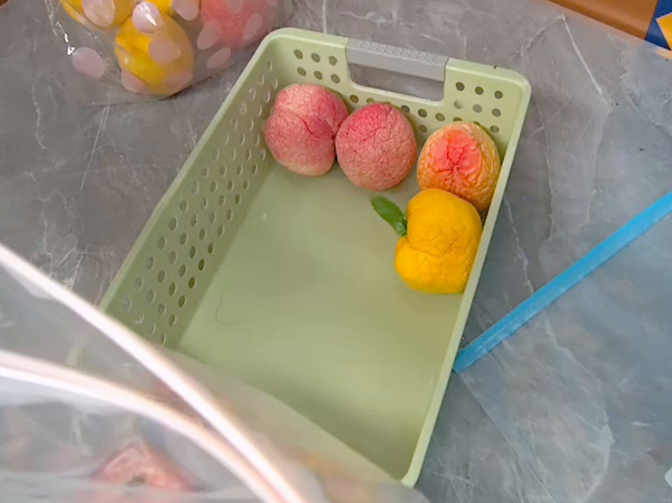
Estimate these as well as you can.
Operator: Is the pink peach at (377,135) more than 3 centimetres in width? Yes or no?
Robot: yes
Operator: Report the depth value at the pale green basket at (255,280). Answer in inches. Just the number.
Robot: 17.6
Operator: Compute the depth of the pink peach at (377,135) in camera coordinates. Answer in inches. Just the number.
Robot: 17.1
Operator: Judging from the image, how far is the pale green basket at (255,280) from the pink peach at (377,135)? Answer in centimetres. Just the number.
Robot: 13.7
